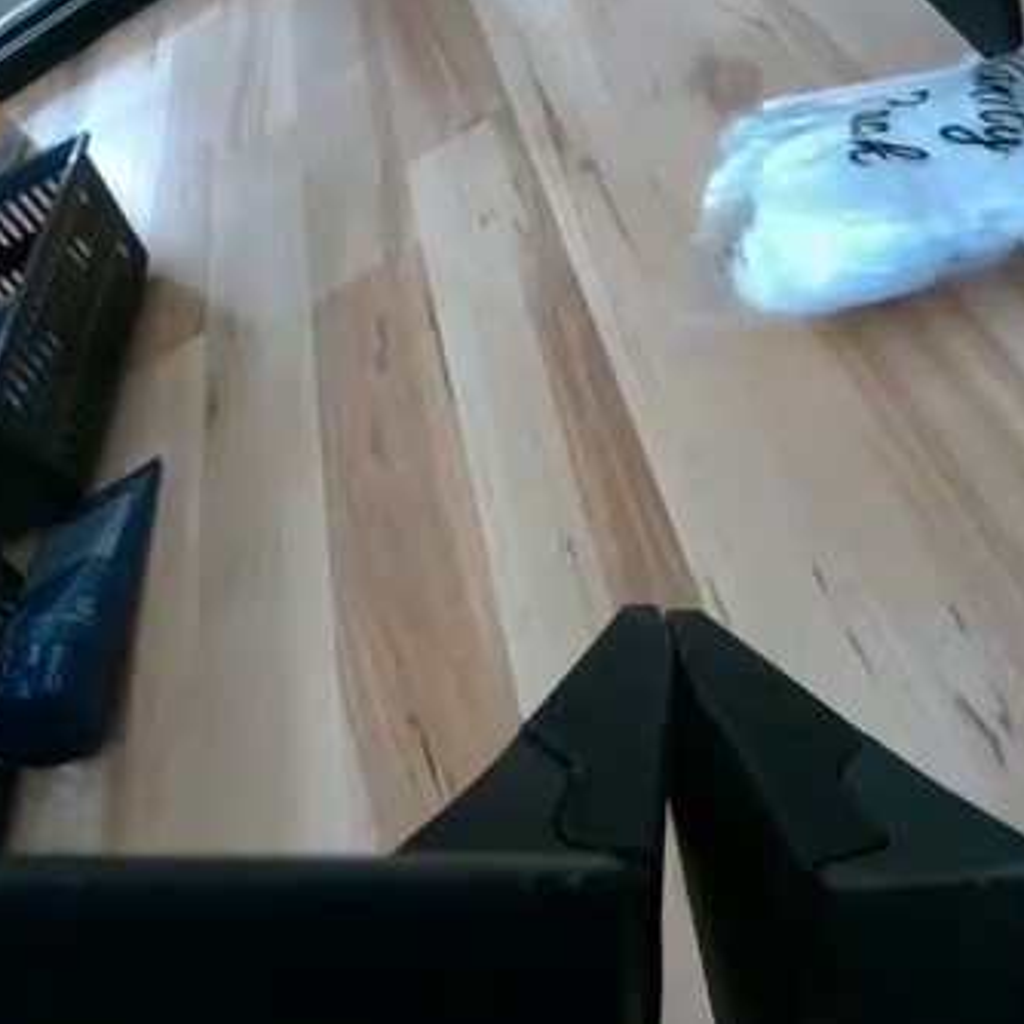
Q: Find the true width of the dark blue packet at pixel (78, 602). [inches]
A: 1.3 in
